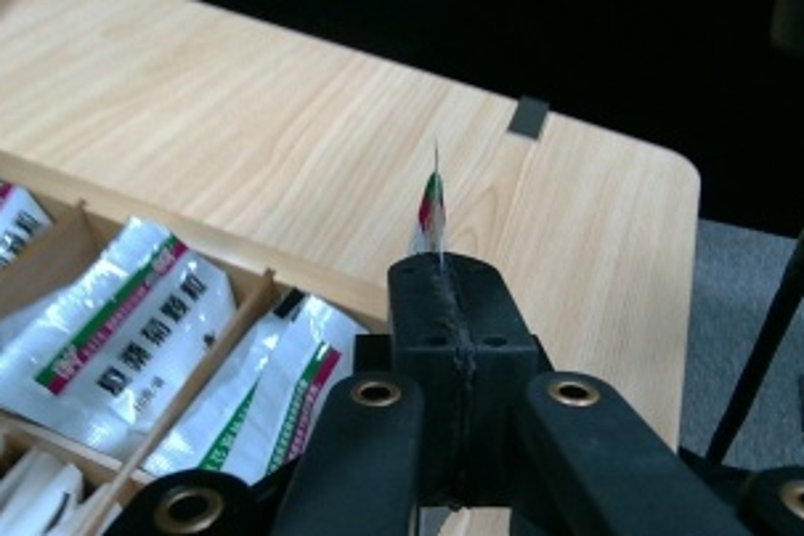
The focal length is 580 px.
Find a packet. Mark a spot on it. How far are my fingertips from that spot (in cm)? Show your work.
Where the fingertips would meet: at (423, 293), depth ≈ 10.8 cm
Packet: at (86, 375), depth ≈ 15.2 cm
Ahead = object depth - fingertip depth = 15.2 - 10.8 = 4.4 cm
Right of the fingertips ≈ -8.8 cm
Down from the fingertips ≈ 2.0 cm
Total distance = √(ahead² + right² + down²) = √(4.4² + (-8.8)² + 2.0²) = 10.0 cm
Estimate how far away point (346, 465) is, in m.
0.065
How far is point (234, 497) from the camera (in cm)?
6.3
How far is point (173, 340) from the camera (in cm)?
16.7
